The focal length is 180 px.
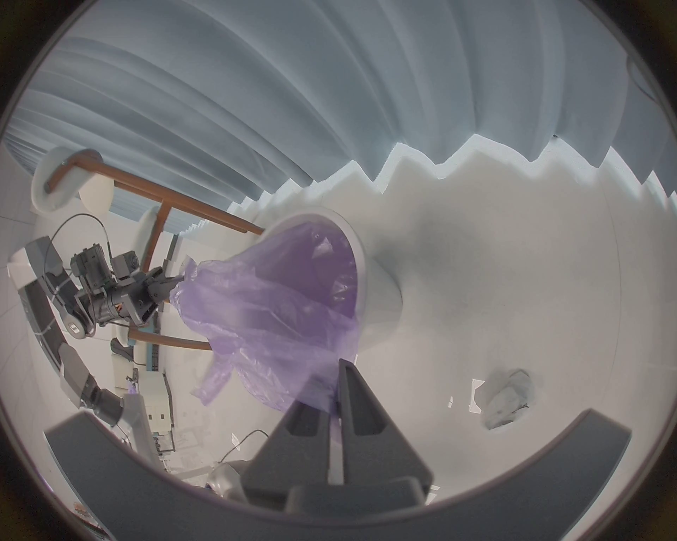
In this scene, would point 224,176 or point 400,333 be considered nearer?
point 400,333

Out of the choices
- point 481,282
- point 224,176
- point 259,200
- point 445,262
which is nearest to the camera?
point 481,282

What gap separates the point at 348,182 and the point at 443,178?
270mm

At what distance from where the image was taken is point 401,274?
1.229 feet

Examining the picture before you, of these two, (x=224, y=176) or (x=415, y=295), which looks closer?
(x=415, y=295)

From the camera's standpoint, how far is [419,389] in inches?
11.66

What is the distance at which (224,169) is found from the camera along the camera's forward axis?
56.6 cm

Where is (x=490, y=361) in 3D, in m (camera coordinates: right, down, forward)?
(0.266, 0.157, 0.239)

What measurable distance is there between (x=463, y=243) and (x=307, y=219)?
0.983 ft

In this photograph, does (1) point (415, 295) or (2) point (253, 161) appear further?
(2) point (253, 161)

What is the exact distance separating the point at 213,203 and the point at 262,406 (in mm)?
1042

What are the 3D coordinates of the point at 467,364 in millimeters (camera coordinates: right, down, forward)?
(230, 165, 262)

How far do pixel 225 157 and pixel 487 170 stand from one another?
0.73m

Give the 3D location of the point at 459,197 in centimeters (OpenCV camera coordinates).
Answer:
(25.8, -15.8, 32.8)

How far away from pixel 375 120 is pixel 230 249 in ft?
2.88

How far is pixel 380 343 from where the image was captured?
366 mm

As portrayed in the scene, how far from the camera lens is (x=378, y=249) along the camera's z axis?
1.377ft

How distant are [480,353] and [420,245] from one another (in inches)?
9.47

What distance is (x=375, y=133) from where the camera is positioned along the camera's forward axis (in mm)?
349

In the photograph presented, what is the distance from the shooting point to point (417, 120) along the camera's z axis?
28.2cm

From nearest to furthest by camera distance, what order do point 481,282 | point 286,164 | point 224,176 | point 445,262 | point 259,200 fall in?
point 481,282 < point 445,262 < point 286,164 < point 224,176 < point 259,200

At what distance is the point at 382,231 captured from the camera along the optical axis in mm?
422

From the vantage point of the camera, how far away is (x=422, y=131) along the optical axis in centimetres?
30.3
